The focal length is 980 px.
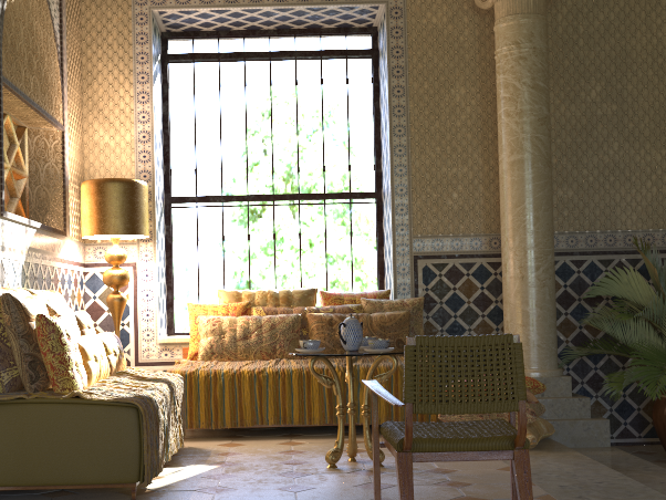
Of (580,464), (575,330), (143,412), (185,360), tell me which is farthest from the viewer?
(575,330)

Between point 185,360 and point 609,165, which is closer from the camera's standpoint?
point 185,360

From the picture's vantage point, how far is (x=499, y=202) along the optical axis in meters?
11.8

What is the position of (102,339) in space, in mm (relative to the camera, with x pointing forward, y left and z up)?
(8659, 2067, -798)

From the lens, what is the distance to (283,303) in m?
11.3

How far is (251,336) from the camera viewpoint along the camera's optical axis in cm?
1080

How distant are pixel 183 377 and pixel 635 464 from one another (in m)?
4.42

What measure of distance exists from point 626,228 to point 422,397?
7.40 meters

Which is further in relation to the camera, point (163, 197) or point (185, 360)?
point (163, 197)

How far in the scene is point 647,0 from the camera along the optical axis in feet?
39.6

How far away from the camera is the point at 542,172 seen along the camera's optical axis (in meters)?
11.0

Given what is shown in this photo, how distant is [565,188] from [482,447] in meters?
7.03

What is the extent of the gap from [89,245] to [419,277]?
13.0 ft

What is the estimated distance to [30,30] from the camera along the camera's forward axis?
362 inches

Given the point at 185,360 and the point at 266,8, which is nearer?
the point at 185,360

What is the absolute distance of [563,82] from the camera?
1196 cm

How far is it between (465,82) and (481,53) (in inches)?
15.8

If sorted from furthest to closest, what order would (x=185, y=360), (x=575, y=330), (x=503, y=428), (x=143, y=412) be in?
(x=575, y=330) > (x=185, y=360) > (x=143, y=412) > (x=503, y=428)

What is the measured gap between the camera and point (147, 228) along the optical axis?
1076 cm

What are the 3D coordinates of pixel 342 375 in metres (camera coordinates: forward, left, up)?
(10.27, -0.10, -1.32)

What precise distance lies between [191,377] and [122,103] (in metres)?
3.57

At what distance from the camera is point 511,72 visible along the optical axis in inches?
435

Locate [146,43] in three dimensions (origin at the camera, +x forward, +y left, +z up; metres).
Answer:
(11.70, 2.23, 2.47)
